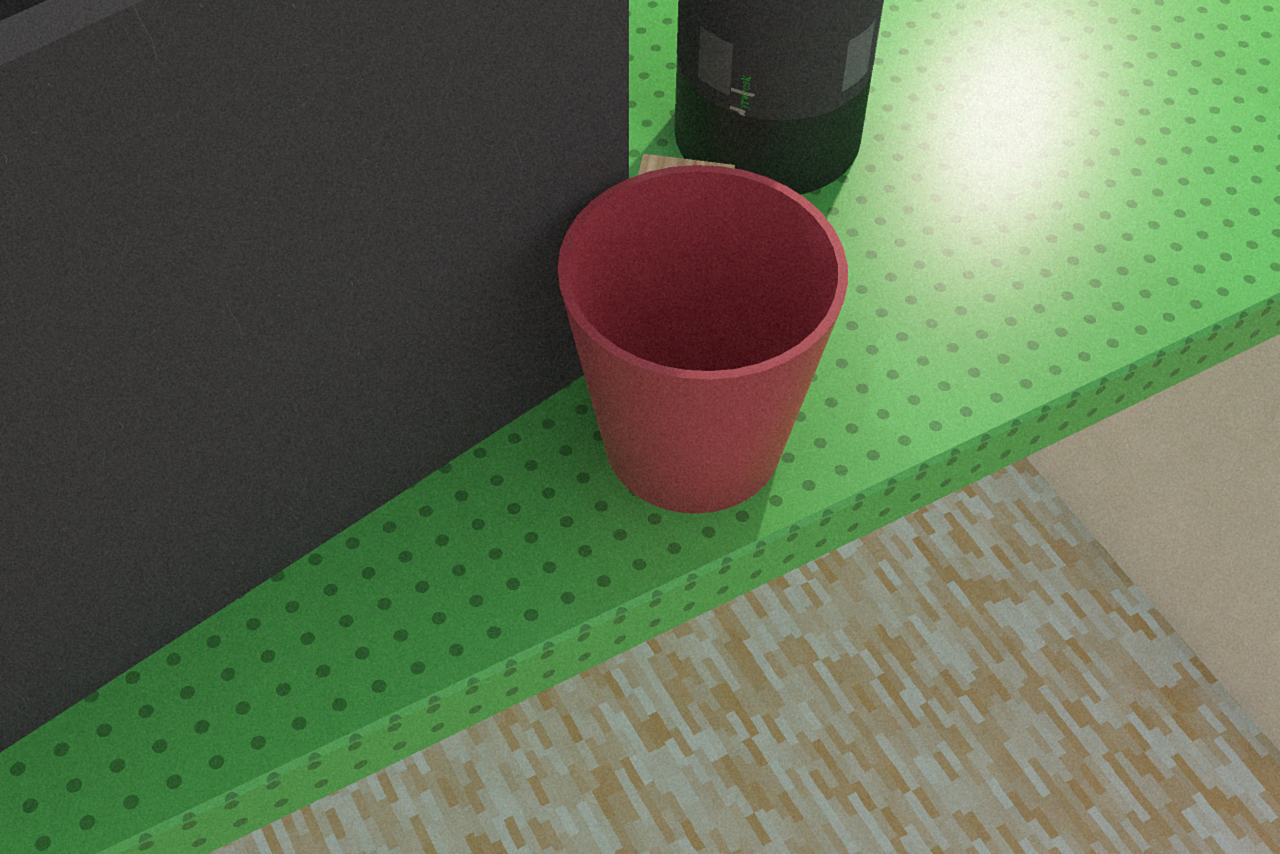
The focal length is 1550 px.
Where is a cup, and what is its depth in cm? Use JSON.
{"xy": [699, 308], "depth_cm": 52.9}
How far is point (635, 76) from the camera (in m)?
0.650
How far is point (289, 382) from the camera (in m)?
0.446
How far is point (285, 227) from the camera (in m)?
0.405
